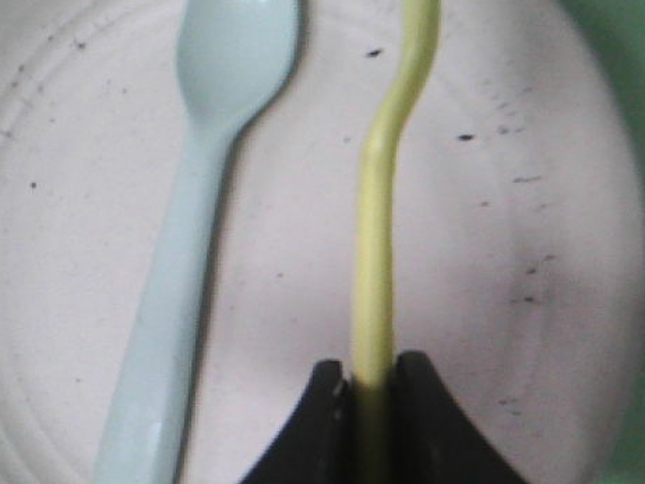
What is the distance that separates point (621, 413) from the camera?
0.144m

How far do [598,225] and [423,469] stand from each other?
9.4cm

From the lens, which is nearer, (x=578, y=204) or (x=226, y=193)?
(x=578, y=204)

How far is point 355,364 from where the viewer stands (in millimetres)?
108

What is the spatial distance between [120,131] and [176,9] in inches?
1.44

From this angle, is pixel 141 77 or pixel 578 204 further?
pixel 141 77

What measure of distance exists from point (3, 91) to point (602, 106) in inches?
6.13

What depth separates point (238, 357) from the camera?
184mm

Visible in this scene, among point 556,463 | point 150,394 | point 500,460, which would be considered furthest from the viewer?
point 150,394

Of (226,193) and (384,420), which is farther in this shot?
(226,193)

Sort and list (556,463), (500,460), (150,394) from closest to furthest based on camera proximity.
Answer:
1. (500,460)
2. (556,463)
3. (150,394)

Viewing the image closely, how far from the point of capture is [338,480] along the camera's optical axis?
7.8 cm

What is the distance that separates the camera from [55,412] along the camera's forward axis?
0.634 feet

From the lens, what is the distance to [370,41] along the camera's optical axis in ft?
0.584

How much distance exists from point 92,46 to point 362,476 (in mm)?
150

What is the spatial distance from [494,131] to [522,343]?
53 millimetres

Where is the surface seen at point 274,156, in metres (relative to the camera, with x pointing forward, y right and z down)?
(0.183, -0.013, -0.023)

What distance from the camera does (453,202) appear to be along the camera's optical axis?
0.174 m

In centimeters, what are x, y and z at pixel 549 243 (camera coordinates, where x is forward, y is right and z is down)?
(16.5, 5.5, 0.0)

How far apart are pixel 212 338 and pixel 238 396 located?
17 millimetres

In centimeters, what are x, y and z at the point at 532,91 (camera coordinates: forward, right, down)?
(16.2, 5.0, -3.6)

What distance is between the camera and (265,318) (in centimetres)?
18.3

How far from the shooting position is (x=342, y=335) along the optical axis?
0.179 metres
